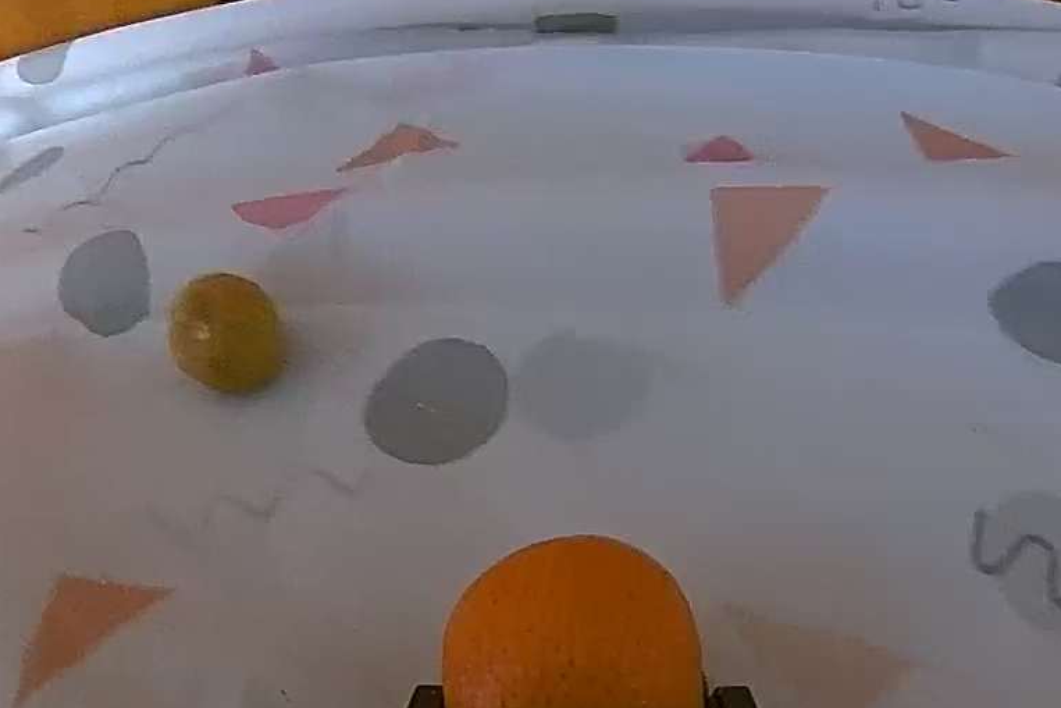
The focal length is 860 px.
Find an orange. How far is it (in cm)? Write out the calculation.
Pixel: (570, 650)
Edges: (442, 677), (701, 677)
Span in the image = 701 - 442 = 259 px
Physical span ≈ 3.3 cm
Distance = focal length · physical span / span in the image = 860 · 3.3 / 259 = 11.0 cm
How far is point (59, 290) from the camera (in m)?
0.20
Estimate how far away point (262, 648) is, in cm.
14.0
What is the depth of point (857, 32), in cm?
25.7
